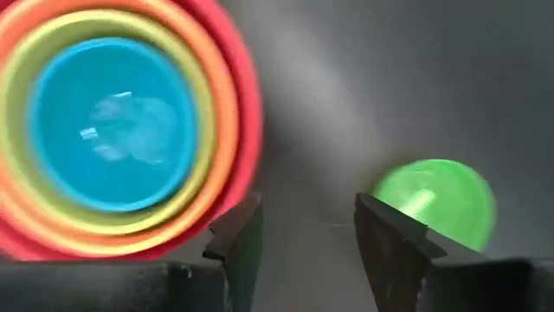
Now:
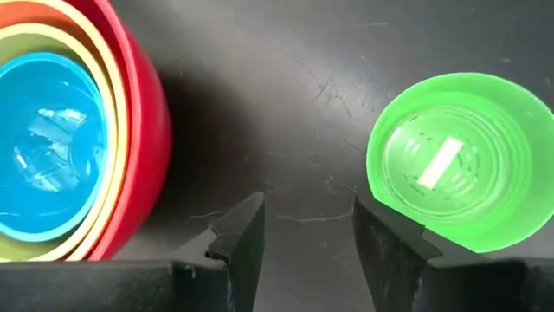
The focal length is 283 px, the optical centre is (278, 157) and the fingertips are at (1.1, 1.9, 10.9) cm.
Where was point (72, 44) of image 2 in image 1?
[159, 35]
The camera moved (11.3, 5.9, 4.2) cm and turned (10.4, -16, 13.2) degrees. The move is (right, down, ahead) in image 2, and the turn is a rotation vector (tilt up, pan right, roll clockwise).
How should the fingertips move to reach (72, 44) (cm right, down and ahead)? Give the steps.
Same point in image 1: (159, 35)
Lens distortion: small
With the camera's turn undone = (159, 35) rotated by (-10.4, 16, -13.2) degrees = (232, 117)
Parallax in x = 232 − 72 = 160 px
Pixels from centre = 232 − 278 = -46 px
Depth = (focal length × move right − pixels from centre × move ahead) / parallax = (283 × 11.3 − (-46) × 4.2) / 160 = (3197.9 − (-193.2)) / 160 = 3391.1 / 160 = 21.2 cm
Right of the camera ≈ -15.7 cm
Down from the camera ≈ -8.6 cm
Offset = (right, down, depth) − fingertips = (-15.7, -8.6, 21.2) − (1.1, 1.9, 10.9) = (-16.8, -10.5, 10.3) cm
Between the fingers? no
